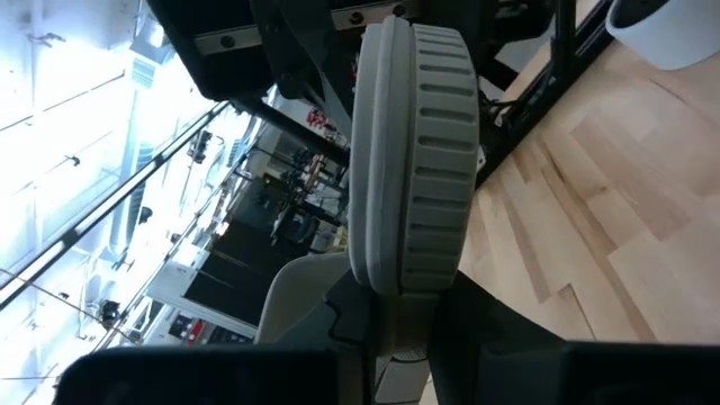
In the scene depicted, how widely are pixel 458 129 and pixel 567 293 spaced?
366mm

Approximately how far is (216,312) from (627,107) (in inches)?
203.17

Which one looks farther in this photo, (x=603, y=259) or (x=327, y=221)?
(x=327, y=221)

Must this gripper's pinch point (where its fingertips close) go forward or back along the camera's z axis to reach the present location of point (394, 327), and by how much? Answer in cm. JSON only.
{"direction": "back", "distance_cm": 2.8}

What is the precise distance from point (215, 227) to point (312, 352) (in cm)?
517.8

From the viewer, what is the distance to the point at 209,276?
4802mm

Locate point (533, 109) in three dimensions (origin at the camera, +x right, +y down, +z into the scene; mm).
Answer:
(258, -146, 548)

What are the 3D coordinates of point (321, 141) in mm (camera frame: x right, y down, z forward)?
(-118, -183, 1029)

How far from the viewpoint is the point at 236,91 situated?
192mm

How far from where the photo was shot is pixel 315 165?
484.4cm

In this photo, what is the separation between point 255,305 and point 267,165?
189.6 cm

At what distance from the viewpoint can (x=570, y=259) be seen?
1.248 ft

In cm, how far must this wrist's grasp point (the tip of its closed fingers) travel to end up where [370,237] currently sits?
4.0

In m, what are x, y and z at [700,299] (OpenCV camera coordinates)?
(0.243, 0.067, 0.259)

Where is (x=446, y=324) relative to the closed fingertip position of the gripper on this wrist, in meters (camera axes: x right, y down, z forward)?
(0.007, 0.005, -0.035)

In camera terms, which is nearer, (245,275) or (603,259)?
(603,259)

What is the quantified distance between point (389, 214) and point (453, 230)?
0.013 metres

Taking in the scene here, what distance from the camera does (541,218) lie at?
0.450m

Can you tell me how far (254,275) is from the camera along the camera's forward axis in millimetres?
4953

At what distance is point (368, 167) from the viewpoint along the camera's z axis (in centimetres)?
7.1

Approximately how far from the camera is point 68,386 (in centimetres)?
3.6

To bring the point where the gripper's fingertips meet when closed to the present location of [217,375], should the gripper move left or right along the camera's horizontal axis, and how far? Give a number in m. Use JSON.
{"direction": "left", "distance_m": 0.024}

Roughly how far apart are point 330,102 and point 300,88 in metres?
0.030

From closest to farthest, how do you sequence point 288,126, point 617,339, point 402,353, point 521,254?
point 402,353, point 617,339, point 521,254, point 288,126

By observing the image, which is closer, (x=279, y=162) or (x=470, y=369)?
(x=470, y=369)

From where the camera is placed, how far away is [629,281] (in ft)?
1.025

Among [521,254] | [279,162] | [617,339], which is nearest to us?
[617,339]
